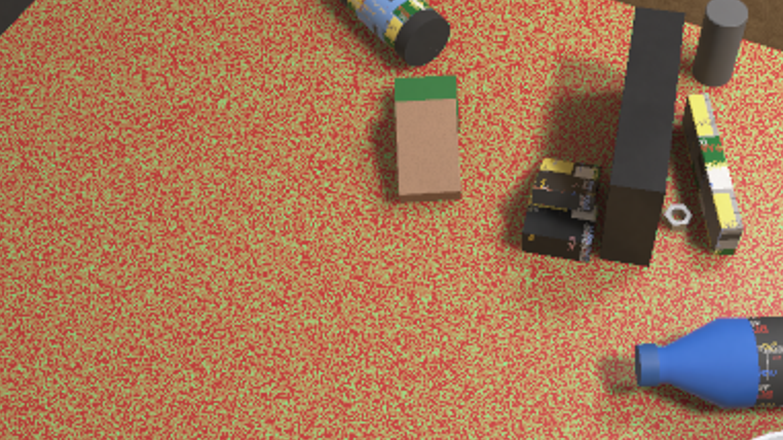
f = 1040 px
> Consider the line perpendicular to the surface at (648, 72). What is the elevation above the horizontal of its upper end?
90 degrees.
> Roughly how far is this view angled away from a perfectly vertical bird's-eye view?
34 degrees.
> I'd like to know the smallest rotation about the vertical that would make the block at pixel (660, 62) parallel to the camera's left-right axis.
76 degrees.
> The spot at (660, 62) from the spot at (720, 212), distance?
5 in.
